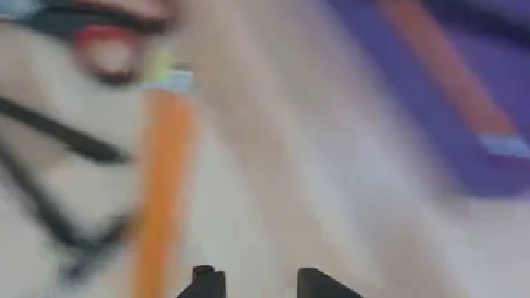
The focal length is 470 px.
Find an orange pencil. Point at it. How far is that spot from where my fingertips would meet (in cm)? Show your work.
Where the fingertips would meet: pixel (263, 284), depth ≈ 10.9 cm
Orange pencil: pixel (164, 202), depth ≈ 27.9 cm
Forward = object depth − fingertip depth = 27.9 − 10.9 = 17.0 cm
Right of the fingertips ≈ -4.2 cm
Down from the fingertips ≈ -2.0 cm
Straight-line distance = √(forward² + right² + down²) = √(17.0² + (-4.2)² + (-2.0)²) = 17.6 cm
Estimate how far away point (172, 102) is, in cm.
28.8
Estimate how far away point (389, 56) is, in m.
0.276
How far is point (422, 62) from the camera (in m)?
0.273
